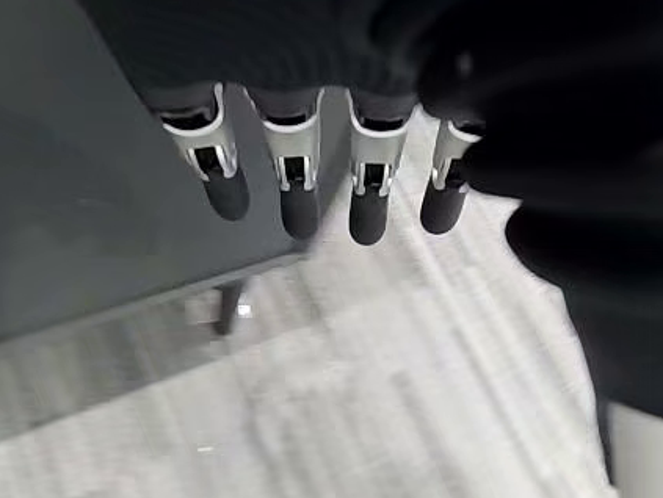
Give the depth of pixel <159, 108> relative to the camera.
about 10.9 centimetres
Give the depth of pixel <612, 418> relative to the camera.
about 9.7 centimetres
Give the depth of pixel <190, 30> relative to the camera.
about 8.0 centimetres
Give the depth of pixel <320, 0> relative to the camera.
about 7.2 centimetres
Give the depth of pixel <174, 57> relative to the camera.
about 8.6 centimetres
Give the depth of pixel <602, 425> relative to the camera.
about 10.4 centimetres
